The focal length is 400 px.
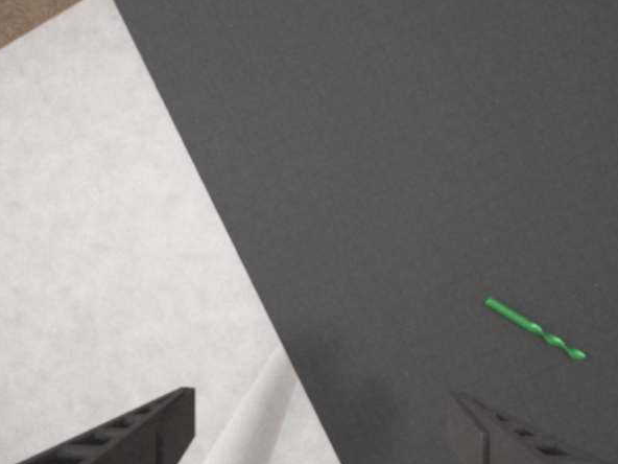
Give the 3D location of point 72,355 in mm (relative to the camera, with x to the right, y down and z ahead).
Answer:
(-756, 395, 1288)

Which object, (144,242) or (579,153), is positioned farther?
(144,242)

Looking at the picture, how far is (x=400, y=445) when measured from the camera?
1.027 ft

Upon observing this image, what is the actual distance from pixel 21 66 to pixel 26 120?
17.9 cm

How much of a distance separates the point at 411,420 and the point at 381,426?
0.024 meters

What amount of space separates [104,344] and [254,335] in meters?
0.483

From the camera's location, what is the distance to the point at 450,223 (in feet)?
1.020

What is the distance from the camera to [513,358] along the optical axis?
30.6cm

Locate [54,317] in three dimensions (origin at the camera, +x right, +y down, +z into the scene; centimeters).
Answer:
(-81.7, 27.3, 129.5)

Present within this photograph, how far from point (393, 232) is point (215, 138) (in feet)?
0.530

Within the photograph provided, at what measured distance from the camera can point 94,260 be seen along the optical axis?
50.54 inches

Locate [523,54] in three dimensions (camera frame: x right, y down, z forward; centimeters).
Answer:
(16.2, -13.4, 30.7)

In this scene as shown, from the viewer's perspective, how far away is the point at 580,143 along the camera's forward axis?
0.302 meters

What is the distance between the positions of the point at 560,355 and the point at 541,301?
42 mm

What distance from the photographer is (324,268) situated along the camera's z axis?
0.320 metres

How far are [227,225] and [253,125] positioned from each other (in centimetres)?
8.3

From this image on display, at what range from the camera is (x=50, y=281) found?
1.297 meters

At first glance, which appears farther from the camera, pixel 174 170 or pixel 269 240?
pixel 174 170

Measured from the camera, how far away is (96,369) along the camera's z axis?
4.200 feet

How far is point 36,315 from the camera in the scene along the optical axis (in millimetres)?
1301
